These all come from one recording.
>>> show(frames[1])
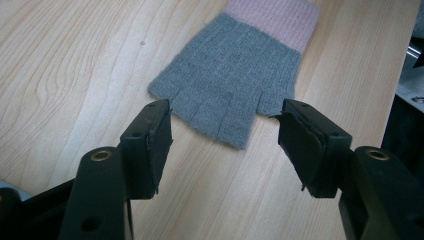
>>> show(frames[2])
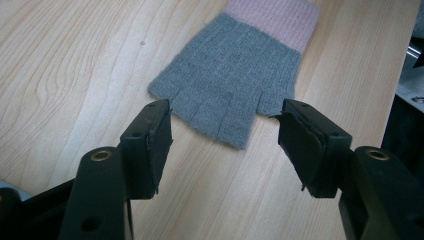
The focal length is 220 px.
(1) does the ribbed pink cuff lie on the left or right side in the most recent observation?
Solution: right
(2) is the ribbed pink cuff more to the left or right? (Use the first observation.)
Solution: right
